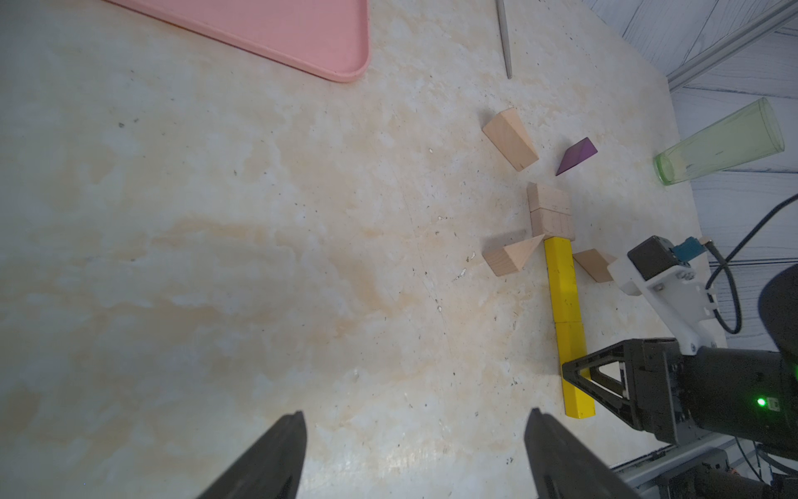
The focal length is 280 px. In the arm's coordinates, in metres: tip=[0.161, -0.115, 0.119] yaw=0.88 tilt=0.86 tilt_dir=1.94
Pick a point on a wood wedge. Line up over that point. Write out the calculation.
Wood wedge: pixel (509, 259)
Going straight down, the gripper lands at: (324, 375)
Gap right in the image ~ 0.153 m
Gap up in the image ~ 0.086 m
Image right, in the arm's axes = (cos(yaw), sin(yaw)) = (cos(0.88), sin(0.88)) = (0.637, 0.771)
Image up, in the arm's axes = (-sin(yaw), cos(yaw)) = (-0.771, 0.637)
Move = gap right * image right + gap up * image up = 0.153 * (0.637, 0.771) + 0.086 * (-0.771, 0.637) = (0.031, 0.173) m
Target = tip + move = (0.161, -0.115) + (0.031, 0.173) = (0.192, 0.058) m
Distance to move = sqrt(0.031**2 + 0.173**2) = 0.176 m
Lined up already (within 0.02 m)? 0.176 >= 0.02, so no
